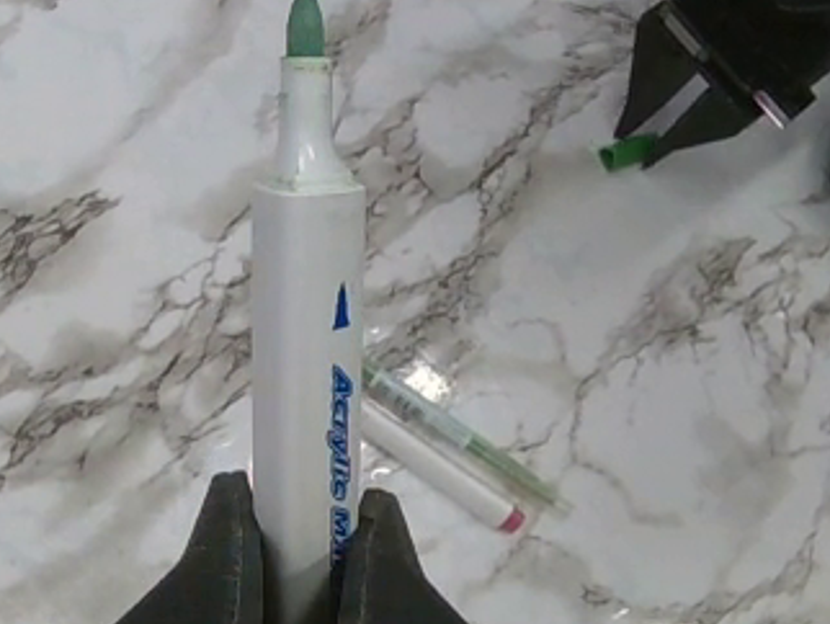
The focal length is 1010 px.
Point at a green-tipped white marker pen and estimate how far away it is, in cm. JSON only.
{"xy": [310, 199], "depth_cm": 10.3}
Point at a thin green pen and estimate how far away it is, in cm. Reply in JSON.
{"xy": [393, 393], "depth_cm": 42.5}
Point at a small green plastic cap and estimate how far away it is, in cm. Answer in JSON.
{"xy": [305, 27], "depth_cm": 10.5}
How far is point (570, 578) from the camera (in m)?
0.42
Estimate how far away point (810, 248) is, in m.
0.51
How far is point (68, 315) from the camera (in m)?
0.41
